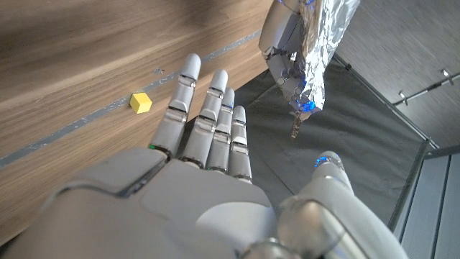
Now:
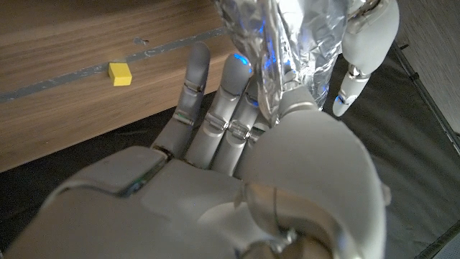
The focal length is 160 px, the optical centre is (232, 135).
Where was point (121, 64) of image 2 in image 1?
[141, 93]
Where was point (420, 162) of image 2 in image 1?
[373, 127]
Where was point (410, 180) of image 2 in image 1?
[371, 142]
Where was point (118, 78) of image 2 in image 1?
[142, 105]
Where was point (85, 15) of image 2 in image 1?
[127, 54]
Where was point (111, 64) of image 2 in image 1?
[134, 94]
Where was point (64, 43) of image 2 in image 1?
[105, 80]
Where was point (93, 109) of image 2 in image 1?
[106, 146]
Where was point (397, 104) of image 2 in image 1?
[343, 89]
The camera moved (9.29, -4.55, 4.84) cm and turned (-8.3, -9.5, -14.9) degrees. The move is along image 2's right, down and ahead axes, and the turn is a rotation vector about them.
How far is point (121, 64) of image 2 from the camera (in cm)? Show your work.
Match in image 1: (141, 93)
Lens distortion: small, but non-square pixels can throw off triangulation
Depth by eye ≈ 27.0 cm
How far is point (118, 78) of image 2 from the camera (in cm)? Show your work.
Match in image 1: (142, 105)
Lens distortion: small, but non-square pixels can throw off triangulation
Depth by eye ≈ 26.5 cm
